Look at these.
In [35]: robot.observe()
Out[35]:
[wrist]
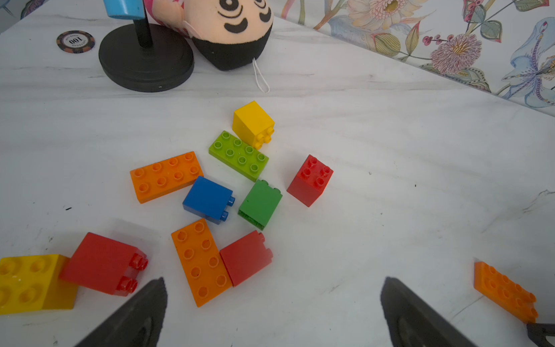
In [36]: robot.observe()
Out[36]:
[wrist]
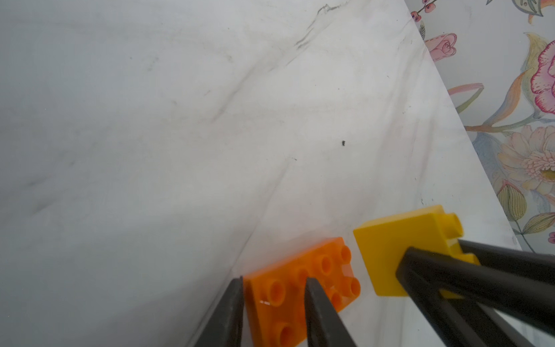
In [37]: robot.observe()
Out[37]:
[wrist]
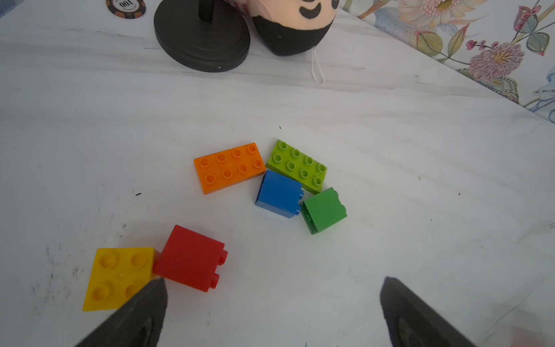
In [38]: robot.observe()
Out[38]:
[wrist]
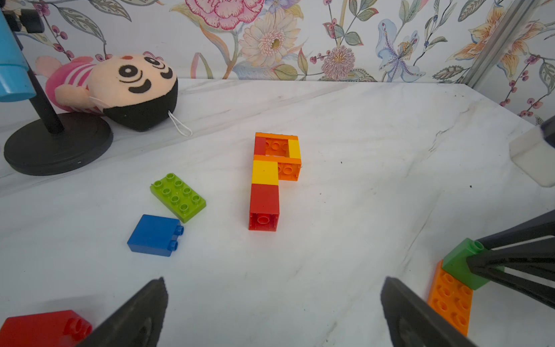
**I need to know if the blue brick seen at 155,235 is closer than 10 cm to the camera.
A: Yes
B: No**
B

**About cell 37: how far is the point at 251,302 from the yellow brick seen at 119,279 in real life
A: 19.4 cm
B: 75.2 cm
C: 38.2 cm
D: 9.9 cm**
D

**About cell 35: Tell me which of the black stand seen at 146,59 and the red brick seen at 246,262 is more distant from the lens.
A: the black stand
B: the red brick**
A

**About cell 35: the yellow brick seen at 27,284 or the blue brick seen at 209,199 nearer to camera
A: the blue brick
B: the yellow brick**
B

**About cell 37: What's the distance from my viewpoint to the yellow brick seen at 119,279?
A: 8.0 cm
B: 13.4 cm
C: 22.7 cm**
B

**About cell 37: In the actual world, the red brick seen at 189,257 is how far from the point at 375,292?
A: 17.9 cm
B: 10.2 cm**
A

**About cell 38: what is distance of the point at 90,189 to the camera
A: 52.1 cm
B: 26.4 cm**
B

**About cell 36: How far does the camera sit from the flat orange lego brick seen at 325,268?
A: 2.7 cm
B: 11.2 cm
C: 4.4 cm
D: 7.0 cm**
B

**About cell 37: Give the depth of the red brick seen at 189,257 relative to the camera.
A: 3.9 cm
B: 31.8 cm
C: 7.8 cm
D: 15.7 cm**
D

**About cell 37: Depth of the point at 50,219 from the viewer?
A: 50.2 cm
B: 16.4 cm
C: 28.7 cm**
B

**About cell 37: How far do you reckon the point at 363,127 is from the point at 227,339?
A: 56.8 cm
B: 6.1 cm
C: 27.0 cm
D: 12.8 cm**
C

